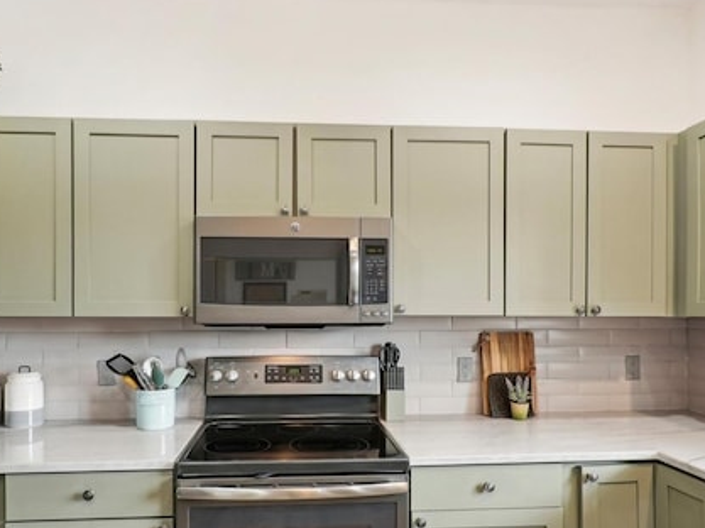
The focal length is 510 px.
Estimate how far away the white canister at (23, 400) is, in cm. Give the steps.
Edge pixels: (23, 365), (23, 428)
Real size: about 26.2 cm
Size in pixels = 428 - 365 = 63 px
Distance = focal length * real size / size in pixels = 510 * 26.2 / 63 = 212.1 cm
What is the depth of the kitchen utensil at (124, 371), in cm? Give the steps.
Edge pixels: (104, 361), (144, 387)
Real size: about 20.4 cm
Size in pixels = sqrt((144 - 104)^2 + (387 - 361)^2) = 48 px
Distance = focal length * real size / size in pixels = 510 * 20.4 / 48 = 216.8 cm
